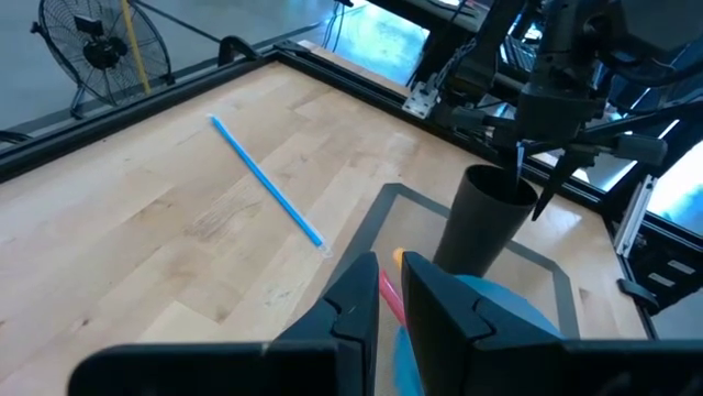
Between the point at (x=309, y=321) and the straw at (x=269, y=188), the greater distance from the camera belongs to the straw at (x=269, y=188).
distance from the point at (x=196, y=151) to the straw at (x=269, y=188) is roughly 4 inches
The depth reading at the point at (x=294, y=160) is 20 inches.
